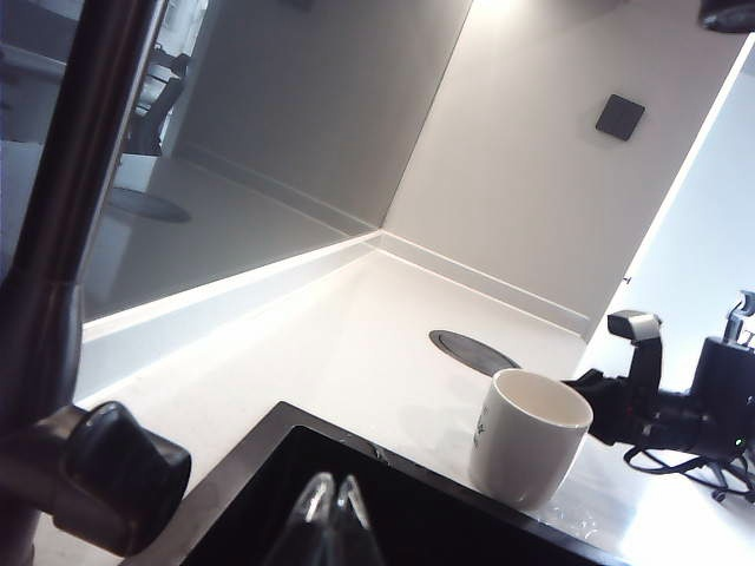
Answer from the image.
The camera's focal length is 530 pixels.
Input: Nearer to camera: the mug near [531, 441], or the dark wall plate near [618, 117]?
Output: The mug
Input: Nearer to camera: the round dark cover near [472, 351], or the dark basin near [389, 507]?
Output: The dark basin
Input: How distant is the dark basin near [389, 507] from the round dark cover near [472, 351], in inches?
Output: 16.7in
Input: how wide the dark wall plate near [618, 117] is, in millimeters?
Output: 81mm
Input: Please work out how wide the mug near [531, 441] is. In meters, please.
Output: 0.086m
